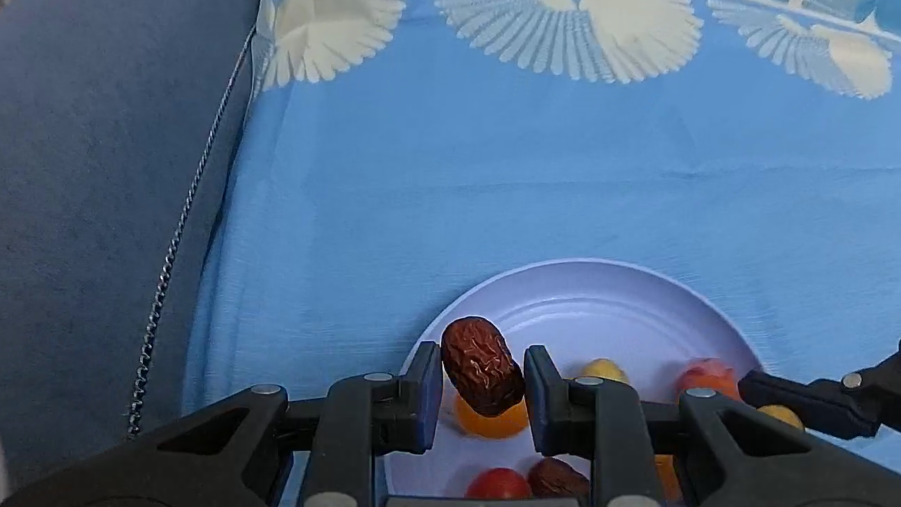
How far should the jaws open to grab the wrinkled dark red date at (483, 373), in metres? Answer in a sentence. The true width of the wrinkled dark red date at (483, 373) is 0.018 metres.
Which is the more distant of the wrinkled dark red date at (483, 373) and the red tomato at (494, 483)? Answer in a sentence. Of the two, the wrinkled dark red date at (483, 373) and the red tomato at (494, 483), the farther is the red tomato.
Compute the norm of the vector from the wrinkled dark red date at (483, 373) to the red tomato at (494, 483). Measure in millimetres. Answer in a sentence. The vector from the wrinkled dark red date at (483, 373) to the red tomato at (494, 483) has a length of 90 millimetres.
